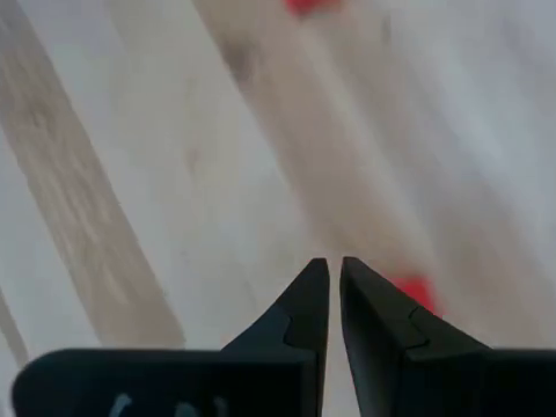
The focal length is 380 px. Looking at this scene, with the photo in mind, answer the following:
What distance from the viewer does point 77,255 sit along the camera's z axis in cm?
22.6

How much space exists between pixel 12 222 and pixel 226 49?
0.560 feet

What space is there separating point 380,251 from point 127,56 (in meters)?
0.184

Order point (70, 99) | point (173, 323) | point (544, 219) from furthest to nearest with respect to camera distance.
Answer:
point (70, 99) → point (173, 323) → point (544, 219)

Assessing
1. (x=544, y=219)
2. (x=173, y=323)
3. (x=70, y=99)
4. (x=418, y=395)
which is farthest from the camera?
(x=70, y=99)

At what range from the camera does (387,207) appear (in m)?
0.185

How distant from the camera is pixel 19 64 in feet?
0.803

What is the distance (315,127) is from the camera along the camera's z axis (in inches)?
7.72

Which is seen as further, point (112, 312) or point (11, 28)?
point (11, 28)

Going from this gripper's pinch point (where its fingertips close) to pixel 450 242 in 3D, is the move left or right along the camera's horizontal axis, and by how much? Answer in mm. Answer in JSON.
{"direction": "right", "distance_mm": 67}

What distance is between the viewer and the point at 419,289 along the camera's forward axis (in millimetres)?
179

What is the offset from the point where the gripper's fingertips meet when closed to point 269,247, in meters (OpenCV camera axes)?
(-0.020, 0.001, 0.090)

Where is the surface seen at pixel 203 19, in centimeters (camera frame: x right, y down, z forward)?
(-4.2, -10.8, 21.5)

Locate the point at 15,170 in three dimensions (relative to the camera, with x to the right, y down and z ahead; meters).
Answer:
(-0.164, -0.024, 0.241)

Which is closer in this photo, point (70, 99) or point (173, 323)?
point (173, 323)

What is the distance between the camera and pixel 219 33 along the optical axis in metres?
0.213

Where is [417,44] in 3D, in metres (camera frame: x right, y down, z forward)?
(0.071, -0.083, 0.186)

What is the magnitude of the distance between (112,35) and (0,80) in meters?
0.084

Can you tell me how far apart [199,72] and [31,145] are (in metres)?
0.118

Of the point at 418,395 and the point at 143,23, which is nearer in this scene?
the point at 418,395

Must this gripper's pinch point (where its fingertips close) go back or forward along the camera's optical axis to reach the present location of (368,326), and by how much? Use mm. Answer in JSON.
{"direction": "back", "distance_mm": 36}

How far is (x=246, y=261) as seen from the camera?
0.201m

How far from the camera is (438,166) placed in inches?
7.09

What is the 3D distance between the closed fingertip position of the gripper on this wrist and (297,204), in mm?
90

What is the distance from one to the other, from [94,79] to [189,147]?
0.254 ft

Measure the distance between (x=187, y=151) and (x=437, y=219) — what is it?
13.8 cm

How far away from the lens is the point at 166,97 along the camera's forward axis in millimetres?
218
